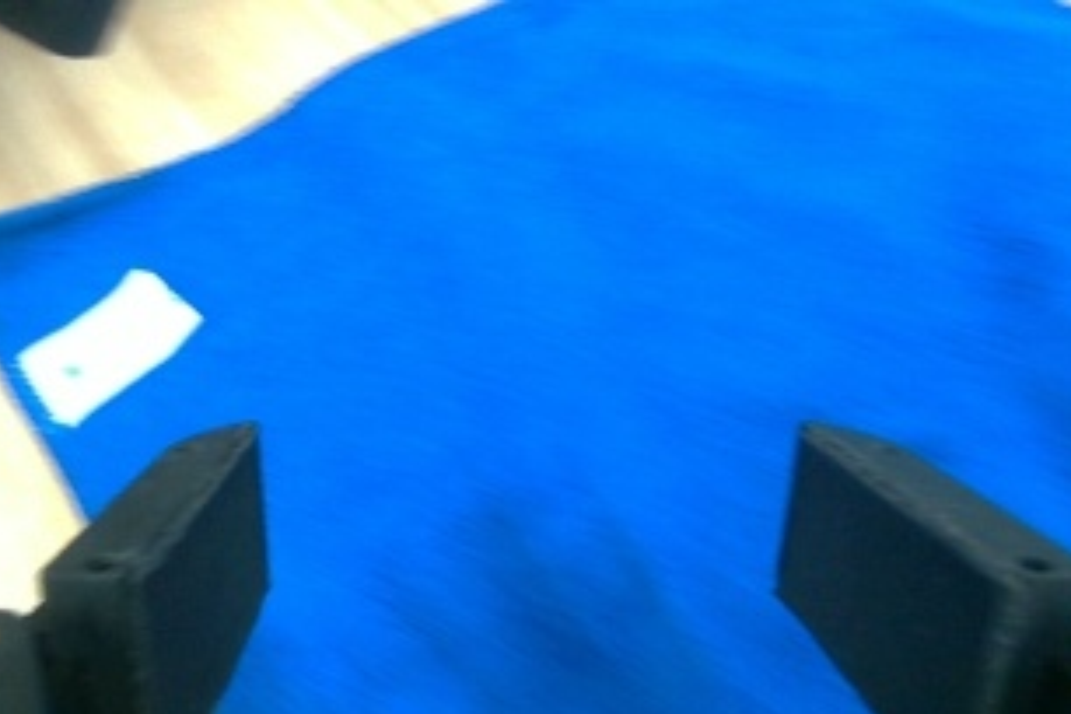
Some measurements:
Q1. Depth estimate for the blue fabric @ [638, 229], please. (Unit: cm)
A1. 18.2 centimeters

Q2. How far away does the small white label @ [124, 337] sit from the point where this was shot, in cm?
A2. 17.2 centimeters

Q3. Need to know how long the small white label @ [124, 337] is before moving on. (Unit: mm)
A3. 37 millimeters

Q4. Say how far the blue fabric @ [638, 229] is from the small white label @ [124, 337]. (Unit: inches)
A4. 4.8 inches

